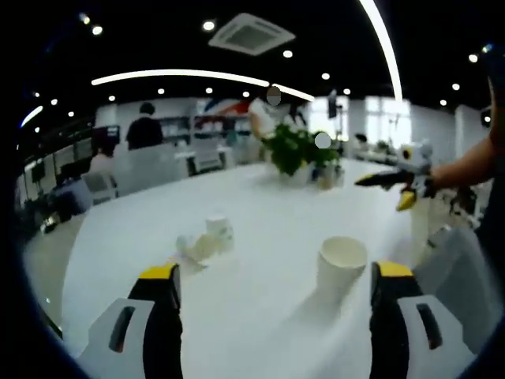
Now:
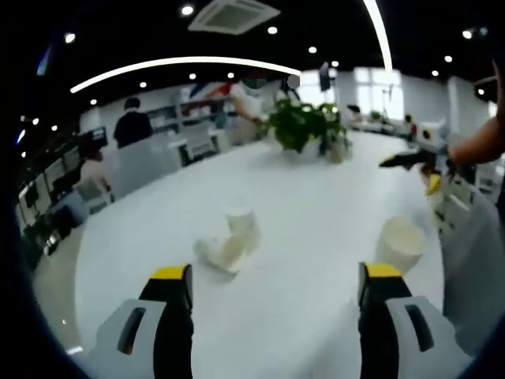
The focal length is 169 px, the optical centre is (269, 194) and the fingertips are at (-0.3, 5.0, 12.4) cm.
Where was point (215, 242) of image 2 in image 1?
[191, 238]
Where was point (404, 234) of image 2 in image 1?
[344, 249]
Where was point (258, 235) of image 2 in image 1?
[230, 240]
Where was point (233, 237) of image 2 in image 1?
[206, 236]
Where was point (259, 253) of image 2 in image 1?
[231, 255]
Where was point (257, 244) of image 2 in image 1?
[230, 247]
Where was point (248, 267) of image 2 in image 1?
[216, 264]
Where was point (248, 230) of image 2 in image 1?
[221, 233]
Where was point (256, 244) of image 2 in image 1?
[229, 246]
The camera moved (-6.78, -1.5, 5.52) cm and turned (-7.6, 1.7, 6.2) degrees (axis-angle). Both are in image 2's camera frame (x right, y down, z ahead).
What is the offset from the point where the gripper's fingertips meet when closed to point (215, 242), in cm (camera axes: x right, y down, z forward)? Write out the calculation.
Same point in image 1: (191, 238)
Lens distortion: too large to triangulate
Estimated depth ≈ 25.3 cm
Right of the camera ≈ -8.7 cm
Down from the camera ≈ 7.7 cm
Offset = (right, down, depth) - fingertips = (-8.7, 7.7, 25.3) - (-0.3, 5.0, 12.4) = (-8.4, 2.7, 12.9) cm
If I closed now, would that point be between the fingertips? no
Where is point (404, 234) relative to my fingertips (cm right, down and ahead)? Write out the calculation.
Same point in image 1: (344, 249)
Lens distortion: too large to triangulate
Estimated depth ≈ 16.4 cm
Right of the camera ≈ 17.8 cm
Down from the camera ≈ 5.4 cm
Offset = (right, down, depth) - fingertips = (17.8, 5.4, 16.4) - (-0.3, 5.0, 12.4) = (18.1, 0.4, 4.0) cm
If I closed now, would that point be between the fingertips? no
